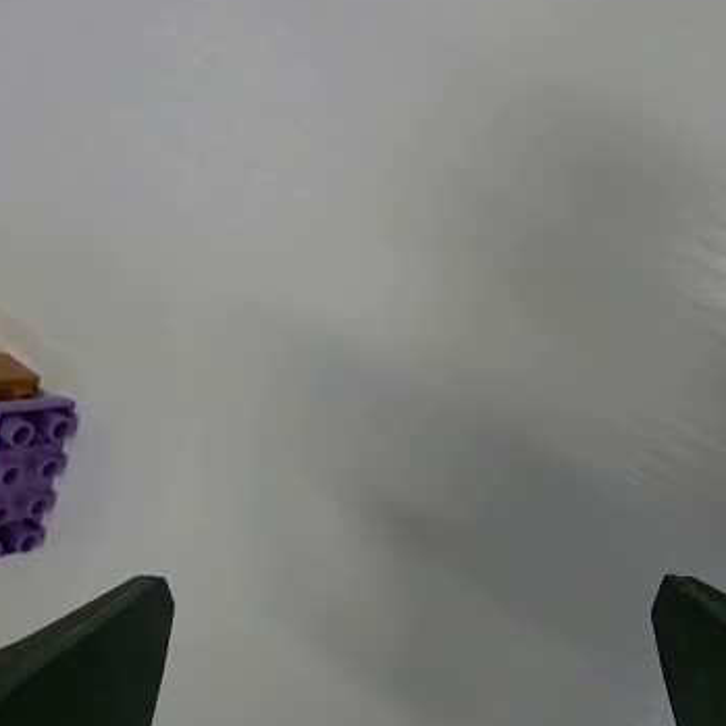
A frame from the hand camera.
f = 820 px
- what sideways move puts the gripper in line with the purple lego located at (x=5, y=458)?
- left 13.3 cm
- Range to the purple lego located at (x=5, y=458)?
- 26.5 cm
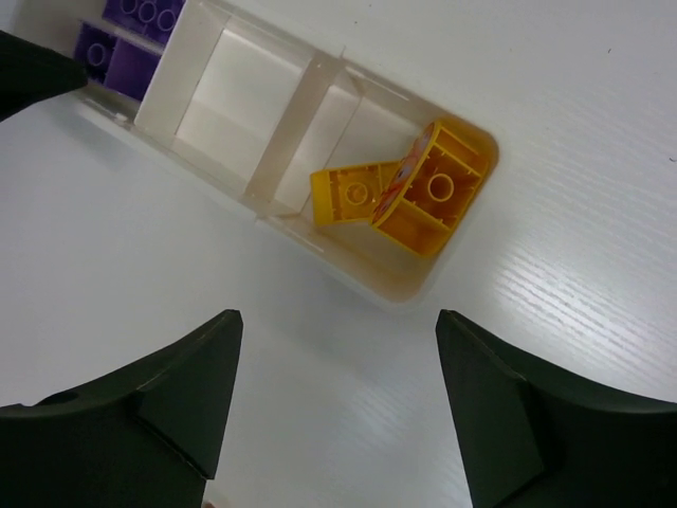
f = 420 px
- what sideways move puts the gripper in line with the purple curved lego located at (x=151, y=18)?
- left 11.9 cm
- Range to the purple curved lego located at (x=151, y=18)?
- 26.2 cm
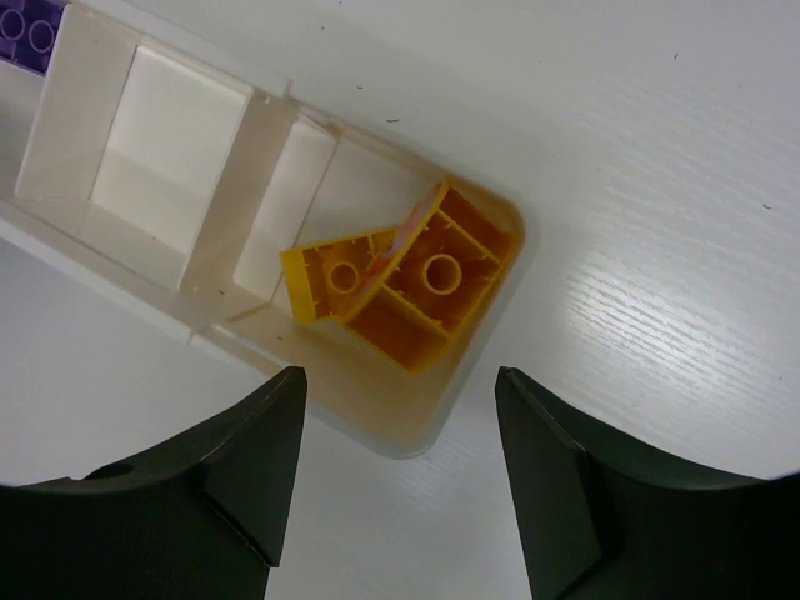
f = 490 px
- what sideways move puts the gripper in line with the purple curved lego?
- left 15.8 cm
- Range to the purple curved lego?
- 21.1 cm
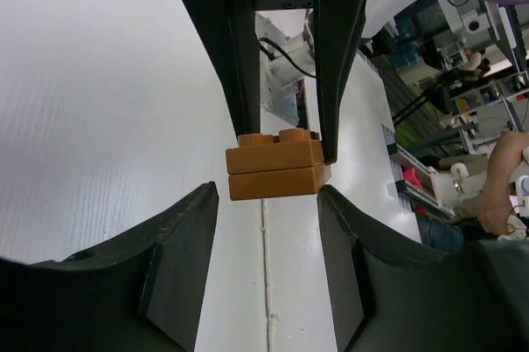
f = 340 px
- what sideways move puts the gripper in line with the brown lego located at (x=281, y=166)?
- right 0.7 cm
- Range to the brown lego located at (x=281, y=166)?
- 12.2 cm
